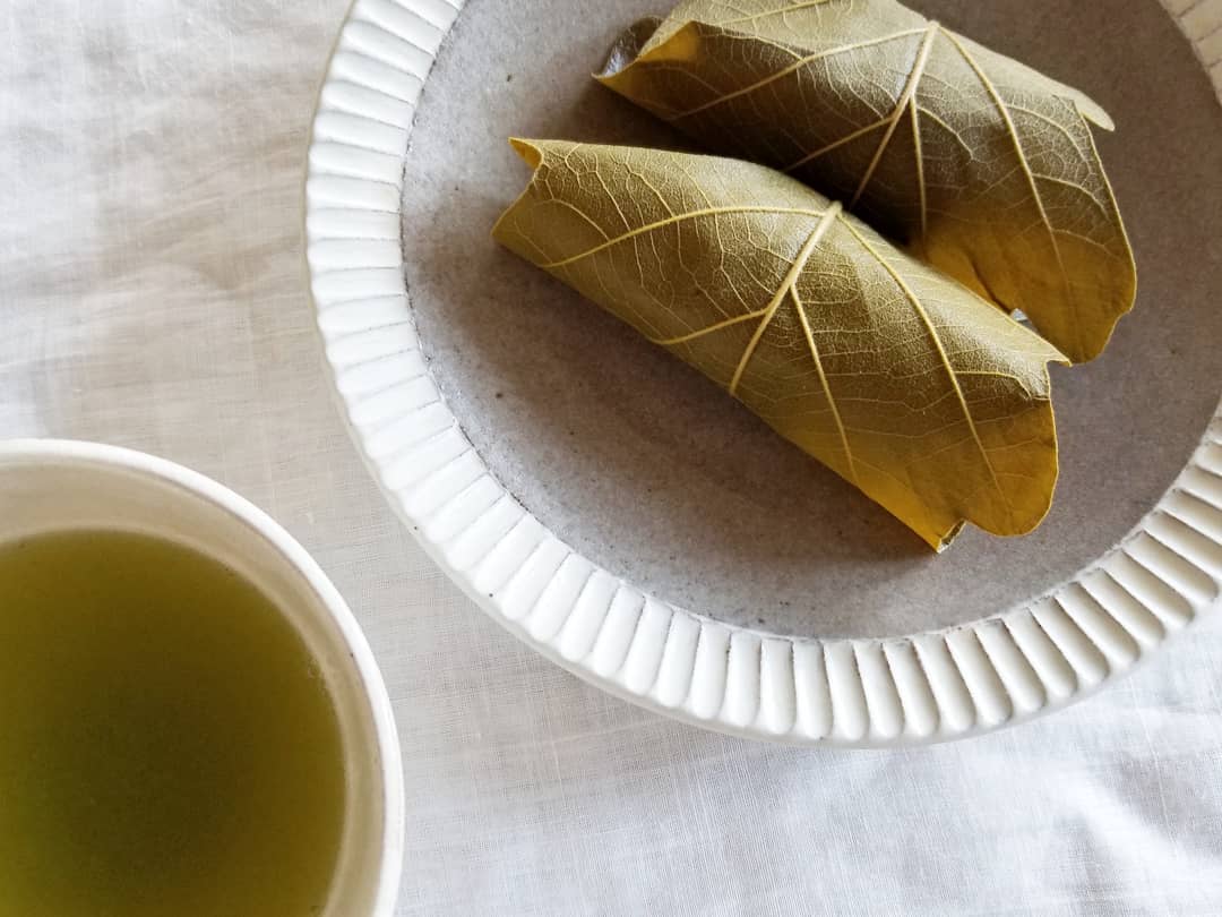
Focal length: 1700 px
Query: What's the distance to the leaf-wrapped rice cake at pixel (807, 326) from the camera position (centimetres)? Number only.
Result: 26.6
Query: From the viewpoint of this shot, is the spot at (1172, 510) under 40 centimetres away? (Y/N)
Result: Y
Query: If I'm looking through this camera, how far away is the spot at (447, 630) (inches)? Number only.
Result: 11.2
